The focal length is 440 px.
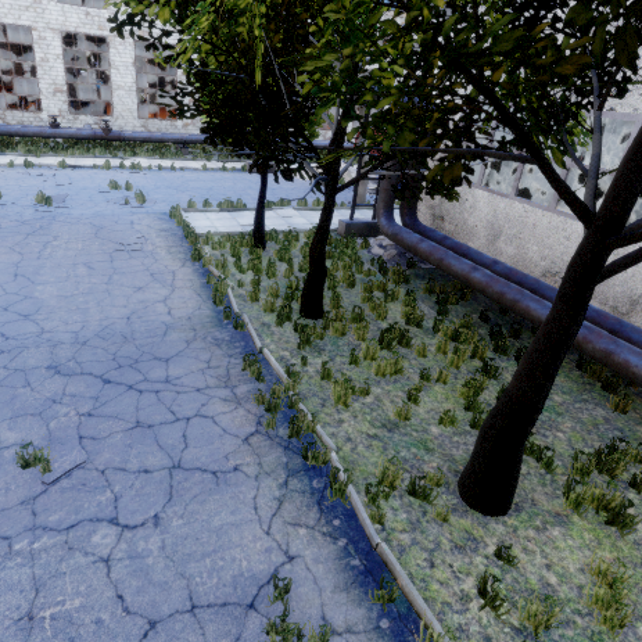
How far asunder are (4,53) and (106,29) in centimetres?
2028

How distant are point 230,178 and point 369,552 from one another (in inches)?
871

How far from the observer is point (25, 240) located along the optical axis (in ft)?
42.3

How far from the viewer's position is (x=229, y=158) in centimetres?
2979

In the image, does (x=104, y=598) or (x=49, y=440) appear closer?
(x=104, y=598)

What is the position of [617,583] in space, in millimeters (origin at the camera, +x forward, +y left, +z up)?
(5357, -3244, -2853)

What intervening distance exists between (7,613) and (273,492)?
309 cm

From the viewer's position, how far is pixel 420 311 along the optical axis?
1106 centimetres

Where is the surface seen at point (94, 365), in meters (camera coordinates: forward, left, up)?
(8.12, 4.23, -0.80)

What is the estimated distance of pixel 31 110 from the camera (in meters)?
30.6

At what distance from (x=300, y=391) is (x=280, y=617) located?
4.09m

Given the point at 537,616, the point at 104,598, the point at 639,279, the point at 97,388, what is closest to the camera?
the point at 104,598

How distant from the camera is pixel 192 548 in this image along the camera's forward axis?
5398mm

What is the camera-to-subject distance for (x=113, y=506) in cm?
571

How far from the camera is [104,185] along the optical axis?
64.9 ft

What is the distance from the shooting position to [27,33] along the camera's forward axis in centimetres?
3788

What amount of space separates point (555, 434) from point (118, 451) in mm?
7191

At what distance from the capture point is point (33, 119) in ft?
91.8

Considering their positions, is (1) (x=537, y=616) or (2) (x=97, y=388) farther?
(2) (x=97, y=388)

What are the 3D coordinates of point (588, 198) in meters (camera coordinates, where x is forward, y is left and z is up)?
(5.12, -3.01, 1.41)

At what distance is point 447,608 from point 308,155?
7.22 meters

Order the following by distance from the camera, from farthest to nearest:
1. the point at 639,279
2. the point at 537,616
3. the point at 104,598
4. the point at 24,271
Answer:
1. the point at 24,271
2. the point at 639,279
3. the point at 537,616
4. the point at 104,598
